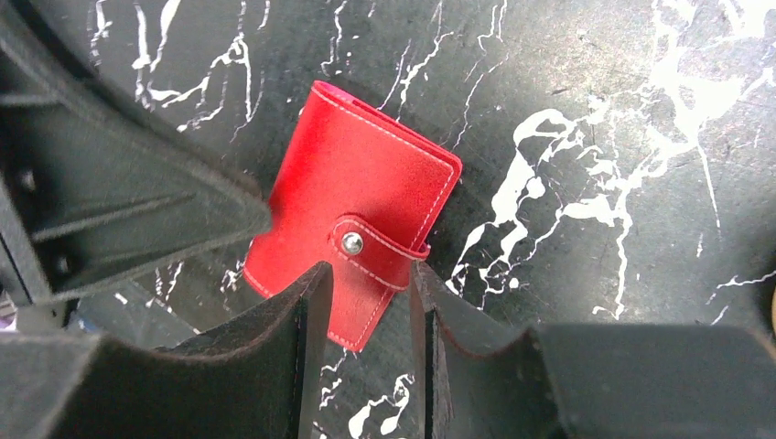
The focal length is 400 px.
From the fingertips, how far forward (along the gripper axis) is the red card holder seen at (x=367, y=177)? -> Approx. 1.5 in
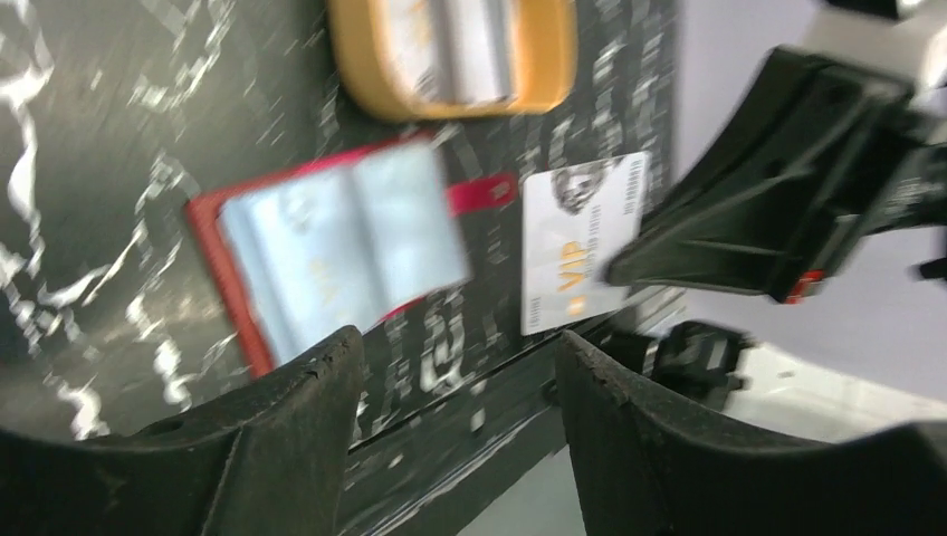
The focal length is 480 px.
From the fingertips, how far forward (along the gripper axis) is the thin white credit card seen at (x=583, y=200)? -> Approx. 2.6 in
